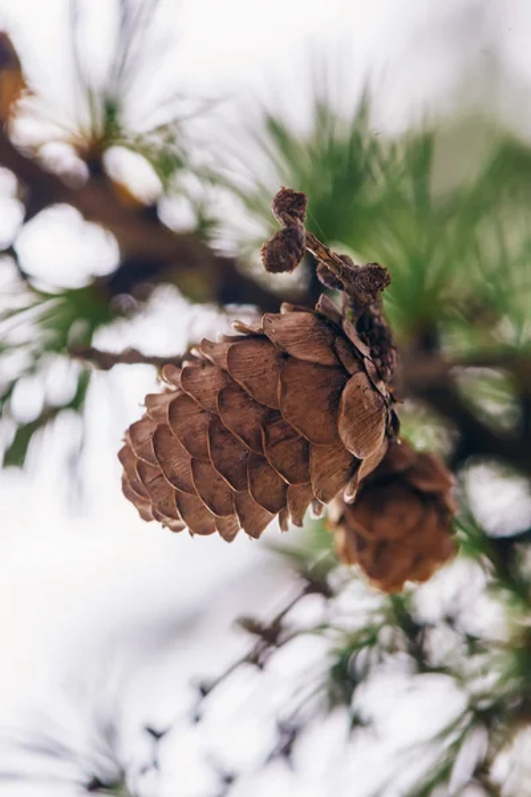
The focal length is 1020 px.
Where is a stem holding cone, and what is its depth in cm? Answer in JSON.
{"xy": [327, 258], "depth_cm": 10.7}
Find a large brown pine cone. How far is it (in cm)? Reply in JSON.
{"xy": [260, 427], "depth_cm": 12.3}
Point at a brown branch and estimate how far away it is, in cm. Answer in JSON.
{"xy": [122, 357], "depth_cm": 13.5}
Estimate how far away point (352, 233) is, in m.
0.181
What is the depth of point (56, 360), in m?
0.188
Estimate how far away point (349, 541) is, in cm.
15.7
